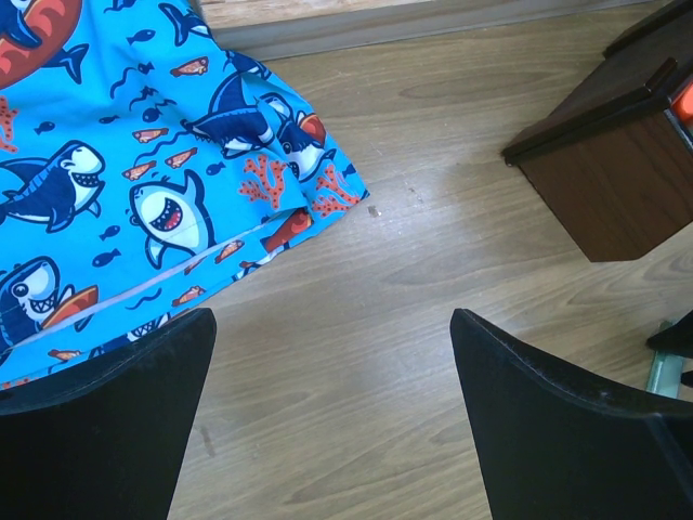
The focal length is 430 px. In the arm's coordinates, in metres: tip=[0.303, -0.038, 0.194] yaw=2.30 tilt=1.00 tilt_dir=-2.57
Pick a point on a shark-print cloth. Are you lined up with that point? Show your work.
Shark-print cloth: at (165, 165)
Where the gripper would land if lowered vertically: (283, 315)
Error right in the image ≈ -0.087 m
Error up in the image ≈ 0.107 m
Image right, in the arm's axes = (cos(yaw), sin(yaw)) = (cos(2.30), sin(2.30)) = (-0.666, 0.746)
Image up, in the arm's axes = (-sin(yaw), cos(yaw)) = (-0.746, -0.666)
Move = error right × image right + error up × image up = -0.087 × (-0.666, 0.746) + 0.107 × (-0.746, -0.666) = (-0.022, -0.136) m
Target = tip + move = (0.303, -0.038) + (-0.022, -0.136) = (0.281, -0.174) m
Distance to move = √((-0.022)² + (-0.136)²) = 0.138 m
Lined up (within 0.02 m)? 0.138 ≥ 0.02, so no
